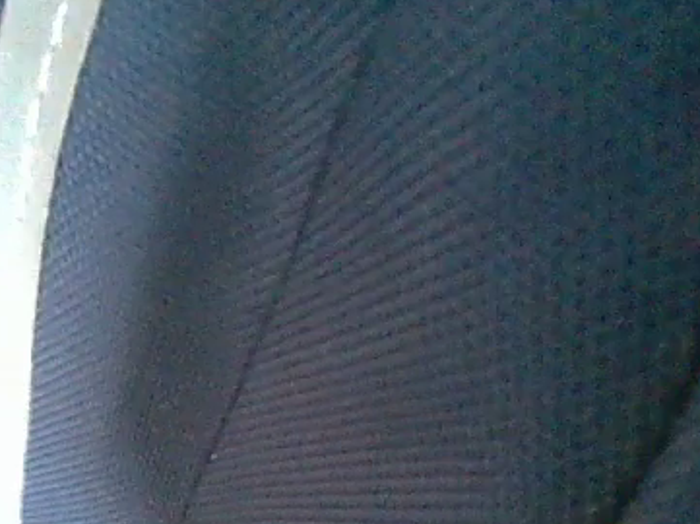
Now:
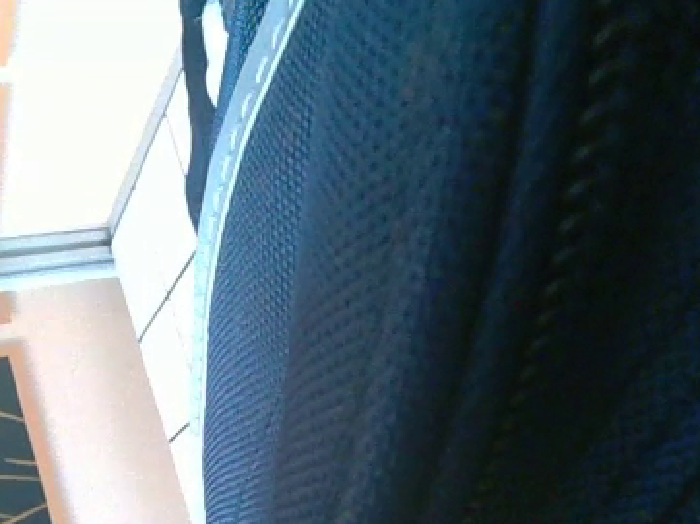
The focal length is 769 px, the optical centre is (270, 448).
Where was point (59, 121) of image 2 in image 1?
out of view
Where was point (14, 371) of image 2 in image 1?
out of view
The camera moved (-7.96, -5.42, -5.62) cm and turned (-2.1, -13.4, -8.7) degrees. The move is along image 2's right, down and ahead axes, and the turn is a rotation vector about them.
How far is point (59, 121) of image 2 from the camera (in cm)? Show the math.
In image 1: out of view, so can't triangulate
Depth by eye ~ 58.3 cm
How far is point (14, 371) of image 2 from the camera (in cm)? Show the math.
In image 1: out of view, so can't triangulate
Depth by eye ~ 75.5 cm
